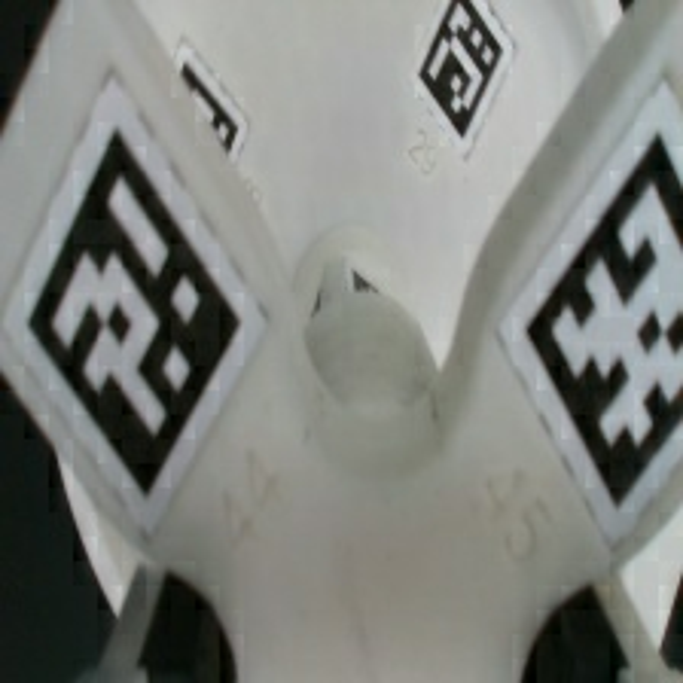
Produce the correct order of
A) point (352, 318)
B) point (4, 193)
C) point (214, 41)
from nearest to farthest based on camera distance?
point (4, 193) → point (352, 318) → point (214, 41)

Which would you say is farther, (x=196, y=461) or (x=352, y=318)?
(x=352, y=318)

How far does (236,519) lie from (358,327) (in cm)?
3.7

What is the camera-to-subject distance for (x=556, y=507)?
0.213 feet

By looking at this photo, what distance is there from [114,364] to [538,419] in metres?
0.053

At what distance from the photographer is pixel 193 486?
0.064 meters

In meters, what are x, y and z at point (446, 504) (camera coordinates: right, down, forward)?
(0.014, 0.013, 0.065)

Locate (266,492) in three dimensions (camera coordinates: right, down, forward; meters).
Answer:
(-0.011, 0.012, 0.065)

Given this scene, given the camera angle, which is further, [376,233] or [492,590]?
[376,233]

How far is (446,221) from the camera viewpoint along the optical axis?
0.169 meters

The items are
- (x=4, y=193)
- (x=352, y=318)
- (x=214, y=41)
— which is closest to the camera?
(x=4, y=193)

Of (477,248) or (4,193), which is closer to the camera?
(4,193)

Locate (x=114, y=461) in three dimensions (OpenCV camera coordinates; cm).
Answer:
(-3.0, 0.9, 6.2)

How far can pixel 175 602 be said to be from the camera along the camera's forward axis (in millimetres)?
67

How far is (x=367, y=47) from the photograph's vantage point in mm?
158

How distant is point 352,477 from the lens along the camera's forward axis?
65 mm

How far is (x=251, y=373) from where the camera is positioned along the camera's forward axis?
0.199 feet

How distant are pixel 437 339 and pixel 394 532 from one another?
0.113m

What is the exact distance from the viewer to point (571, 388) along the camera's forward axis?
6.1cm

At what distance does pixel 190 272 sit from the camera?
0.188 feet

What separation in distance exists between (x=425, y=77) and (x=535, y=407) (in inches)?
4.42

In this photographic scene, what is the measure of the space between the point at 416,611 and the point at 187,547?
33mm
